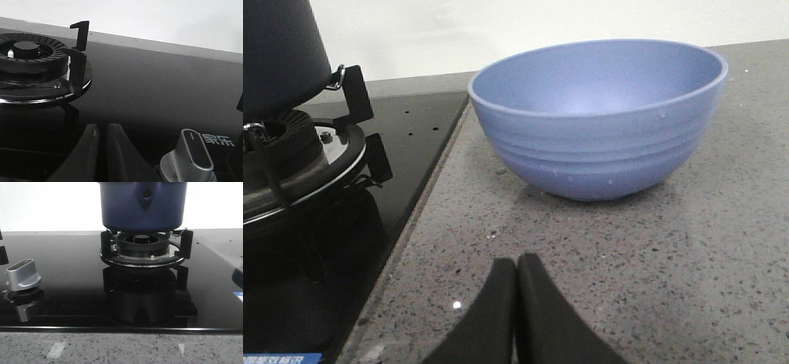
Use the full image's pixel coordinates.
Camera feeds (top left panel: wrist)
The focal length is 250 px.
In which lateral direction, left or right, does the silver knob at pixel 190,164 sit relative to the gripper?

right

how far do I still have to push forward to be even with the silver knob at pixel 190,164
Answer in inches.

about 1.5 inches

